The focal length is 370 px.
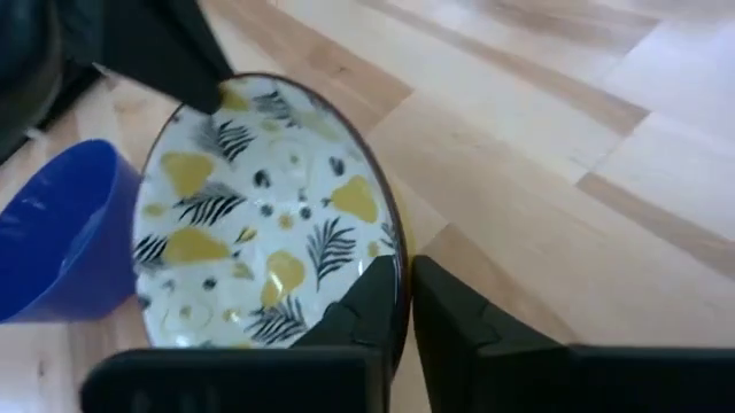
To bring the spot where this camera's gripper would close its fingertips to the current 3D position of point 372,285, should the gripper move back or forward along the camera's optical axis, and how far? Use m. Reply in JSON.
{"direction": "back", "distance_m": 0.025}

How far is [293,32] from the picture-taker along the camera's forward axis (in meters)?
0.292

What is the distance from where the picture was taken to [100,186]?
268 millimetres

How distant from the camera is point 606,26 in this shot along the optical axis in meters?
0.175

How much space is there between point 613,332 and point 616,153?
7.0 centimetres

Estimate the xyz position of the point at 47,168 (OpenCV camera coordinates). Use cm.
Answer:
(-21.9, -2.9, 25.0)

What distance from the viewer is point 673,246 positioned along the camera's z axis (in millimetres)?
124

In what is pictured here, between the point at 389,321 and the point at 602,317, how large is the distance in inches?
3.68

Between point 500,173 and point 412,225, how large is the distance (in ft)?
0.146

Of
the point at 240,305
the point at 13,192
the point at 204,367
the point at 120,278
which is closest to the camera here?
the point at 204,367

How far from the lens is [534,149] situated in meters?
0.161

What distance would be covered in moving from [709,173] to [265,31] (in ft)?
1.015

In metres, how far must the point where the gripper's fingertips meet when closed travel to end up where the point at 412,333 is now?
0.046

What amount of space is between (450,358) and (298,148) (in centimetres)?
9.1

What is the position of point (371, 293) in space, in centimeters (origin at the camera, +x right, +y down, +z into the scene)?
(0.0, 1.8, 8.0)

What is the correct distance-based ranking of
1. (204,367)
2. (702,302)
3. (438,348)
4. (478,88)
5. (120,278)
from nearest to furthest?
1. (204,367)
2. (438,348)
3. (702,302)
4. (478,88)
5. (120,278)

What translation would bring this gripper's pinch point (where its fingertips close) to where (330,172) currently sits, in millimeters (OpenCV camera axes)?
(-24, -32, 22)

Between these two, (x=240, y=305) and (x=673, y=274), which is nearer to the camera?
(x=673, y=274)

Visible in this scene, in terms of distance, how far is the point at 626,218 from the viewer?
134 millimetres

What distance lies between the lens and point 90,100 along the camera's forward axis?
1.326 ft

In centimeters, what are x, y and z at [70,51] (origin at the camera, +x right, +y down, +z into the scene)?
(-8.4, -4.5, 10.3)

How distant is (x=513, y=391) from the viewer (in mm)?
47

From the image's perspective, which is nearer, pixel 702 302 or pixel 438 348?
pixel 438 348

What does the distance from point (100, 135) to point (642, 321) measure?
430 millimetres

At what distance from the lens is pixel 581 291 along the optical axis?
129mm

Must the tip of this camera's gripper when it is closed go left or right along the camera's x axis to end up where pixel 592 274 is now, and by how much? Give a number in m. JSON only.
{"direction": "right", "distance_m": 0.068}

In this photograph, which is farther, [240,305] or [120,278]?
[120,278]
